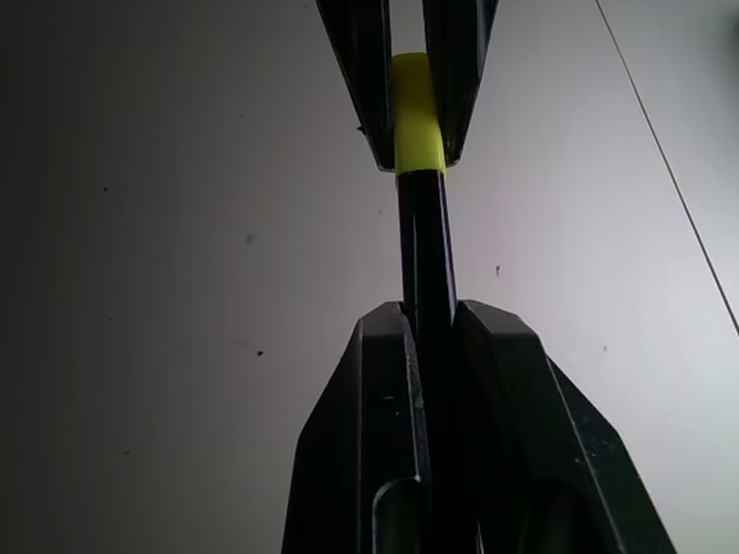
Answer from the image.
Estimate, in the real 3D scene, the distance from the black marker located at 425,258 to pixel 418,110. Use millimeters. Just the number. 30
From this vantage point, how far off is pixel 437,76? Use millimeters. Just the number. 105
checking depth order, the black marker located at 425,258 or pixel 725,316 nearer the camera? black marker located at 425,258
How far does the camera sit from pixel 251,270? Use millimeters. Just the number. 190
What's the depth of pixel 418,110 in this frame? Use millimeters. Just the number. 105
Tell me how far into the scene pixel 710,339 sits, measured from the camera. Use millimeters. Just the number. 225
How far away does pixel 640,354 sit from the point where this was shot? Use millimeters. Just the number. 214
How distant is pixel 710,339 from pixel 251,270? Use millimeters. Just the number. 187
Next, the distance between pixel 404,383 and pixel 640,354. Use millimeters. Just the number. 178
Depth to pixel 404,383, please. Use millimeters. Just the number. 69
